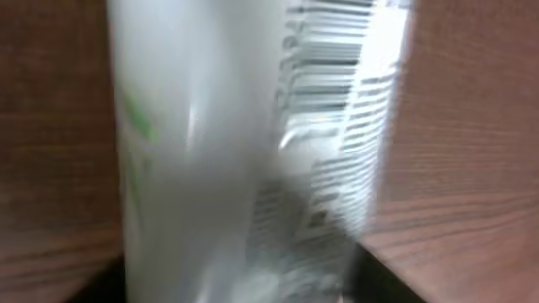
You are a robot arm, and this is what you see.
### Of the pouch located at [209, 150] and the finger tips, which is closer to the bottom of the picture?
The finger tips.

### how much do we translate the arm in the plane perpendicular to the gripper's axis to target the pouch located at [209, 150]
7 mm to the left, then 36 mm up.

